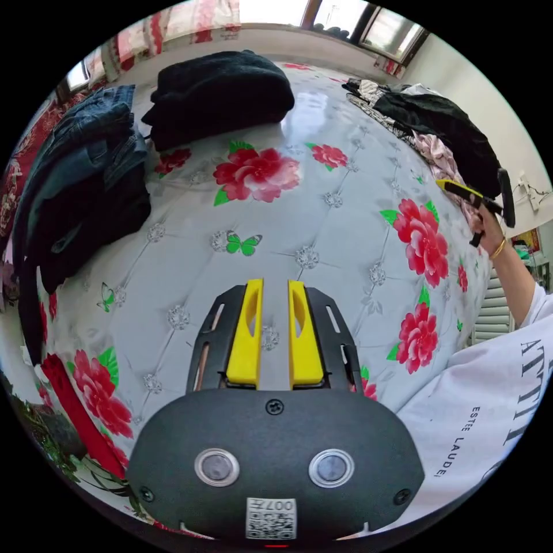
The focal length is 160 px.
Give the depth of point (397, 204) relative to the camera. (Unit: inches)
Looks like 11.5in.

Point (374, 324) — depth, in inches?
9.5in, roughly.

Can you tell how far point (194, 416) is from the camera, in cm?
Maybe 4.0cm.

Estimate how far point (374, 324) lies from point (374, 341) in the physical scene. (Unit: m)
approx 0.031m

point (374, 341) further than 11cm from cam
Yes

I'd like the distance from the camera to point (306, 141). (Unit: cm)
About 29.9cm.

